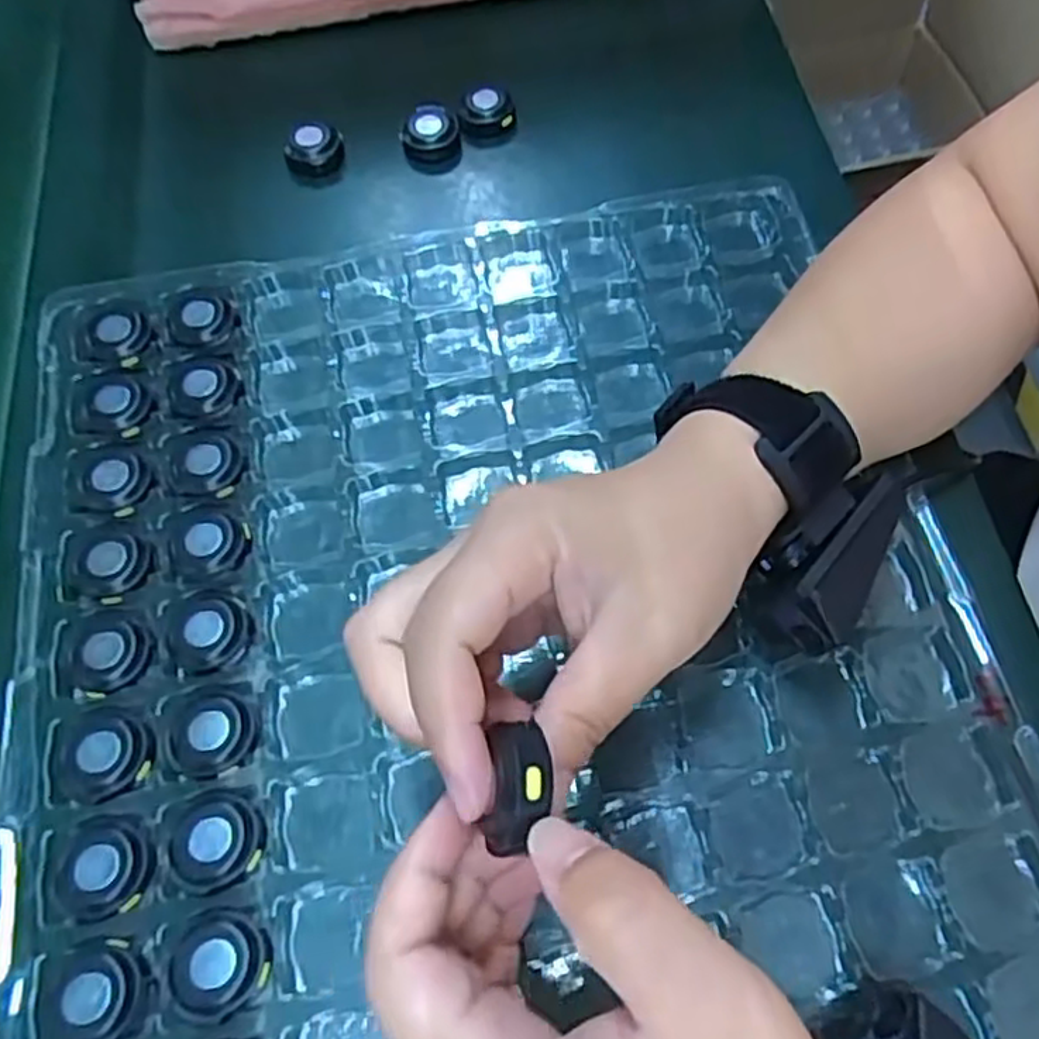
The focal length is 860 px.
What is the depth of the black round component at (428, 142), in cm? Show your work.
Edge pixels: (431, 104), (431, 172)
Real size ≈ 3.5 cm
Size in pixels = 172 − 104 = 68 px
Depth = focal length × real size ÷ size in pixels = 860 × 3.5 ÷ 68 = 44.3 cm
